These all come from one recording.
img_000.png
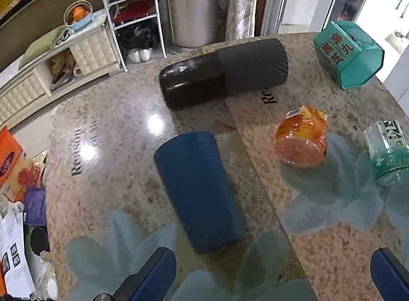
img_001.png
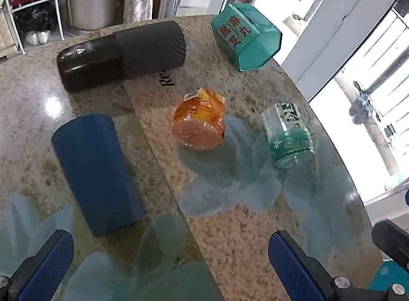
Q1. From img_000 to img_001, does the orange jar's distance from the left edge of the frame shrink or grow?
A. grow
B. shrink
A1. B

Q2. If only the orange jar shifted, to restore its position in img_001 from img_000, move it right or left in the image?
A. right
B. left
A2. B

